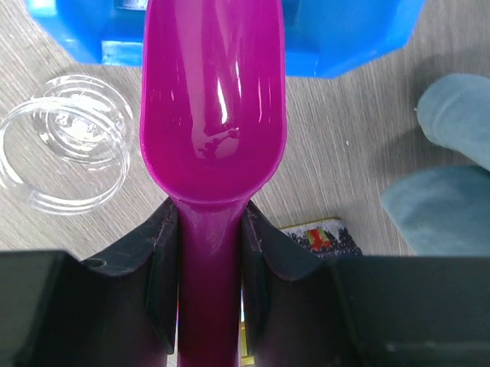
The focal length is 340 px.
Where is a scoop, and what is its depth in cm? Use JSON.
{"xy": [213, 130], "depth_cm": 12.4}
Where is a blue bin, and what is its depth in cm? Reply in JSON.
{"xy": [352, 8], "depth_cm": 16.4}
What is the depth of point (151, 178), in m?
0.302
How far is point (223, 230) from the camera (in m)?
0.119
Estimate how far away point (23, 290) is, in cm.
3.2
